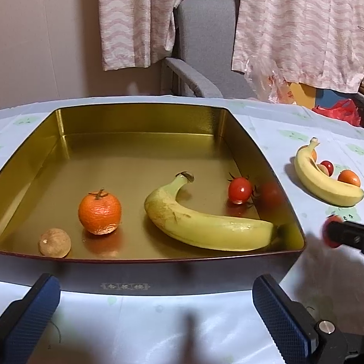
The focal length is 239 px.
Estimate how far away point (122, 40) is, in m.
0.88
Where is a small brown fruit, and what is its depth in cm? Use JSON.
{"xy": [54, 243], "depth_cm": 18.3}
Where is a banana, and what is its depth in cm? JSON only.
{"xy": [204, 221], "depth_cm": 19.5}
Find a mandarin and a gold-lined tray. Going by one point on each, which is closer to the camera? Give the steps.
Mandarin: at (99, 212), depth ≈ 19.8 cm
Gold-lined tray: at (96, 281), depth ≈ 16.0 cm
Comparison: 16.0 < 19.8
Closer to the camera: gold-lined tray
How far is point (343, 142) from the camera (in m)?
0.39
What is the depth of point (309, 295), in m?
0.17
